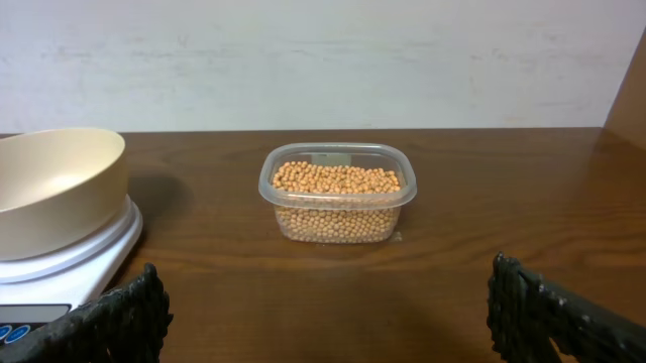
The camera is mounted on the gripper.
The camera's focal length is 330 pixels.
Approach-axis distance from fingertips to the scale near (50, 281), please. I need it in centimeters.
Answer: 14.5cm
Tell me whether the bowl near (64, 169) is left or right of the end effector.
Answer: left
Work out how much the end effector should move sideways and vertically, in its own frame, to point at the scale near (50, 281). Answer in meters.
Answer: 0.234m to the left; 0.125m down
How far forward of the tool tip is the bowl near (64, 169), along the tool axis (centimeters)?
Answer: 26.3cm
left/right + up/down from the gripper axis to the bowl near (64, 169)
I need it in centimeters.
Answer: 29.1cm to the left; 7.0cm down
